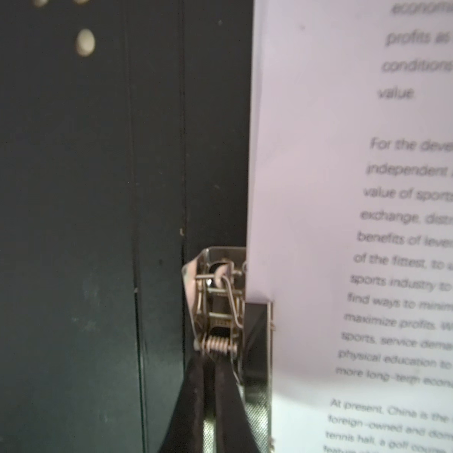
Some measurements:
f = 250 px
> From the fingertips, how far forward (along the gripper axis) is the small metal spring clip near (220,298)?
About 0.009 m.
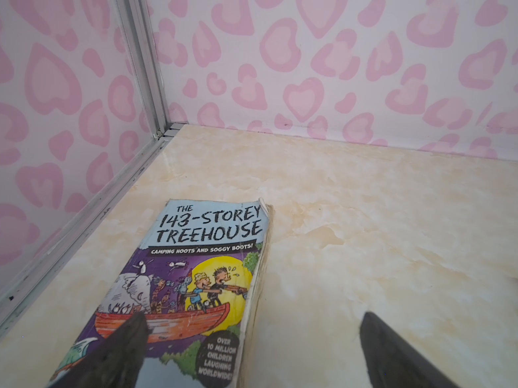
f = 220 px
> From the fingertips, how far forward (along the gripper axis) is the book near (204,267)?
About 0.085 m.
